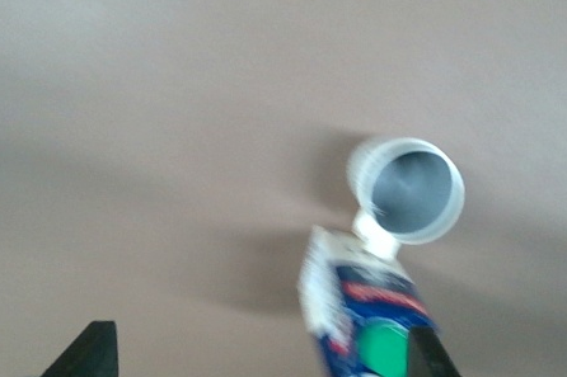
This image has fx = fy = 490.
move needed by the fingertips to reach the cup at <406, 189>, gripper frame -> right by 12.3 centimetres / up by 0.9 centimetres / forward by 33.8 centimetres
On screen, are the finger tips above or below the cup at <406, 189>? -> below
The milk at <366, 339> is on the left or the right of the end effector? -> right
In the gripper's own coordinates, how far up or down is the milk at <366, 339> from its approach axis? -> down by 7.0 centimetres
